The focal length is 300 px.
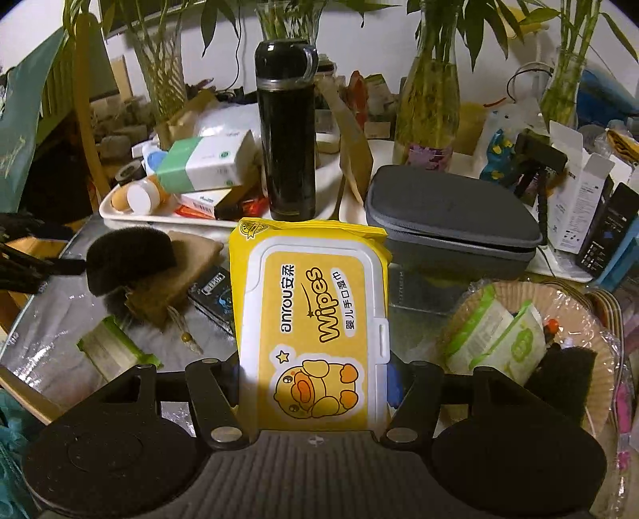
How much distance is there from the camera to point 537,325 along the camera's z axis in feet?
0.80

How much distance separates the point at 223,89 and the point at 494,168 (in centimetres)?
93.5

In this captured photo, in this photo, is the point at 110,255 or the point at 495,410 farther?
the point at 110,255

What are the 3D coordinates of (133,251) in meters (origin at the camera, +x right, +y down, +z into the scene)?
(-0.210, -0.030, 0.300)

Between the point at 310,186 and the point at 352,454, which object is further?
the point at 310,186

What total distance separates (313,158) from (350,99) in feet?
1.46

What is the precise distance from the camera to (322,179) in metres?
0.47

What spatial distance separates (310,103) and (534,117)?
374 mm

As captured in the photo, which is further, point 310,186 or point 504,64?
point 504,64

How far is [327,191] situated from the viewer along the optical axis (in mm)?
434

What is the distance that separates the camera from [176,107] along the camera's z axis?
459mm

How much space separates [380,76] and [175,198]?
594 mm

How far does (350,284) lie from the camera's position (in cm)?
11.9

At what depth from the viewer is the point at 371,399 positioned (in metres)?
0.10

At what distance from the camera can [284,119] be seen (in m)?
0.29

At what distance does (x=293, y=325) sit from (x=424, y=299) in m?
0.25

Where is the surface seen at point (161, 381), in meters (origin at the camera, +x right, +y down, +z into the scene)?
(-0.047, 0.032, 0.079)

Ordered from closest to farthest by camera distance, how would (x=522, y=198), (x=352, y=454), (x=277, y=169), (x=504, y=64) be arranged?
(x=352, y=454)
(x=277, y=169)
(x=522, y=198)
(x=504, y=64)

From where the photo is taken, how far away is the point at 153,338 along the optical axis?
0.976 ft

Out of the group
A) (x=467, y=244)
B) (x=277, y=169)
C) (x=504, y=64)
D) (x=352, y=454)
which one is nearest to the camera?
(x=352, y=454)

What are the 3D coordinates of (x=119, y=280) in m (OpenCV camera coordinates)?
(-0.234, 0.003, 0.302)

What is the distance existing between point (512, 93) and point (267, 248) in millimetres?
956

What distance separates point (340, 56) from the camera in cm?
72.9
